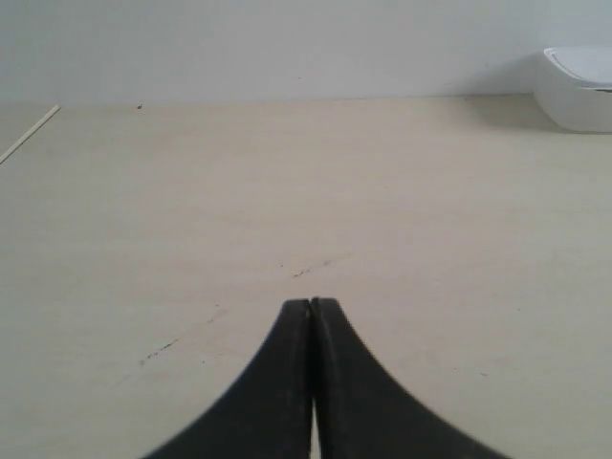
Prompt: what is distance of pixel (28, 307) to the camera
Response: Roughly 36.1 cm.

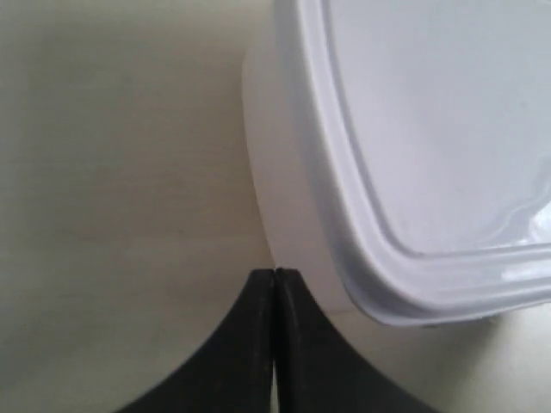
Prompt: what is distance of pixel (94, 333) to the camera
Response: Roughly 13.5 cm.

